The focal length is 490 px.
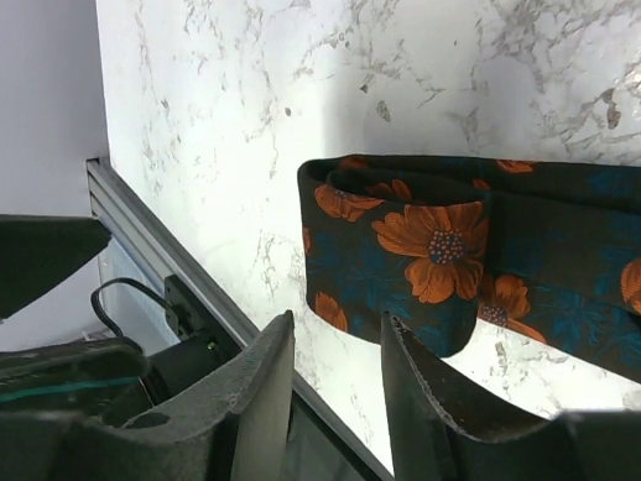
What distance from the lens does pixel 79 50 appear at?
0.532 m

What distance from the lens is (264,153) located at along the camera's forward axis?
318 millimetres

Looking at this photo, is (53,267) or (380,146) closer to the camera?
(53,267)

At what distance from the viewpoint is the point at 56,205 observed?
2.007 ft

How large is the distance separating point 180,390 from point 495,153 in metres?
0.321

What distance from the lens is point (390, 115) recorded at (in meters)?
0.231

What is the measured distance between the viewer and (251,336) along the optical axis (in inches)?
16.23

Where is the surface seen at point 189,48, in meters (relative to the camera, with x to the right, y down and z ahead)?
(-0.092, -0.136, 0.351)

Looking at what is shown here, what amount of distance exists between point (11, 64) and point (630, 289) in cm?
56.9

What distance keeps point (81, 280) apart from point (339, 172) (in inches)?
23.51

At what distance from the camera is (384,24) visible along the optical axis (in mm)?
219

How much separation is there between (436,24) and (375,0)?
0.036 meters

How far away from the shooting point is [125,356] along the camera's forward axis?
133 millimetres

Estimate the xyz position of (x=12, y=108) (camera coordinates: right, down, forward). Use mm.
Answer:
(-321, -138, 521)

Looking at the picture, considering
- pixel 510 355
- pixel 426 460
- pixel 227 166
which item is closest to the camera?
pixel 426 460

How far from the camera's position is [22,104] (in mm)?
525

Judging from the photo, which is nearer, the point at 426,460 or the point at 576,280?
the point at 426,460

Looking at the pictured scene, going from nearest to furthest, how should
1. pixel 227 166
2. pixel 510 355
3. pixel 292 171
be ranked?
1. pixel 510 355
2. pixel 292 171
3. pixel 227 166

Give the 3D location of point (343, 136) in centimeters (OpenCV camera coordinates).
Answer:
(1.2, -5.5, 25.9)

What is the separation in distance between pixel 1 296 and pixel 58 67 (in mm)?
423

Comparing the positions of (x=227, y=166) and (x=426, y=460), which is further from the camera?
(x=227, y=166)

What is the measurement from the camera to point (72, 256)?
0.647ft

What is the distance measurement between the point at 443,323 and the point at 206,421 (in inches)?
4.87
